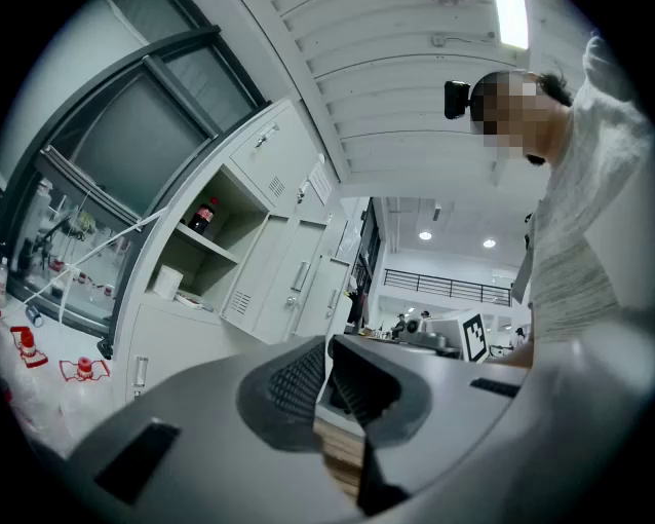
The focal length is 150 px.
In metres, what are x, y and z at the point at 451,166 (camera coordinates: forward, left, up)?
(1.296, -1.385, 1.071)

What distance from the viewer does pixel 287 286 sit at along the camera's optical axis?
0.452 meters

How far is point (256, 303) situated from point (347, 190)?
6.252 ft

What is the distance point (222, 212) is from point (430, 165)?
2.057 metres

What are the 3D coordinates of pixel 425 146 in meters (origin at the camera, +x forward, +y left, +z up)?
(1.243, -1.031, 1.222)

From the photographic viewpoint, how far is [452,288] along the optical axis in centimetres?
398.2

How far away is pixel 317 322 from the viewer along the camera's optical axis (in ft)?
2.364

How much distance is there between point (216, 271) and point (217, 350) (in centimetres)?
32.2

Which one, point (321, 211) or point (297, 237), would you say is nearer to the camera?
point (297, 237)

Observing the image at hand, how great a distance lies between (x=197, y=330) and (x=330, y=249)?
2.765 ft

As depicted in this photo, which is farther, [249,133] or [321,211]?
[321,211]

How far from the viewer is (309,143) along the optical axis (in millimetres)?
669

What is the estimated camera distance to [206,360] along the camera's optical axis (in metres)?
0.358

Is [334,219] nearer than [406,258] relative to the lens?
Yes

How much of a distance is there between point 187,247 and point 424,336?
910 millimetres

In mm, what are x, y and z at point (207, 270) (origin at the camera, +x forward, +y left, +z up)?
(602, 544, -39)

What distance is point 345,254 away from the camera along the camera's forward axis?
138.6 centimetres

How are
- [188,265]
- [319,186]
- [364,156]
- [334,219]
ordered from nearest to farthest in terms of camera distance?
[188,265], [319,186], [334,219], [364,156]

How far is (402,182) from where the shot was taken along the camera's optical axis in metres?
1.592

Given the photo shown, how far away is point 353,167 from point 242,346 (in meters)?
2.216

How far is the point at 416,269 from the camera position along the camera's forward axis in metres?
4.471

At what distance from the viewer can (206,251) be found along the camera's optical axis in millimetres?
655

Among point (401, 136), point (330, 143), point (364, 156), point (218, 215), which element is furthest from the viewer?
point (364, 156)
